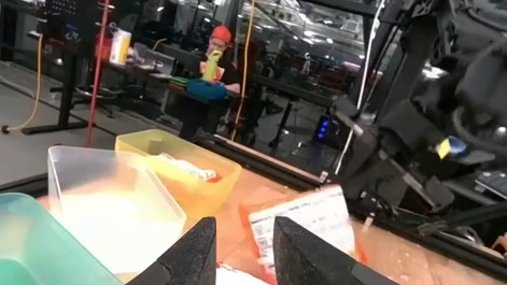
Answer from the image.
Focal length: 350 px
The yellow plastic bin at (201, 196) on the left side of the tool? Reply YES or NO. YES
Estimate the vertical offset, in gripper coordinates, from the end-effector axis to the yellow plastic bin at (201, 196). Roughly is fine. Move 0.16 m down.
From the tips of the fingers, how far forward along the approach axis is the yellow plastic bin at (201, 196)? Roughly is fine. 0.38 m ahead.
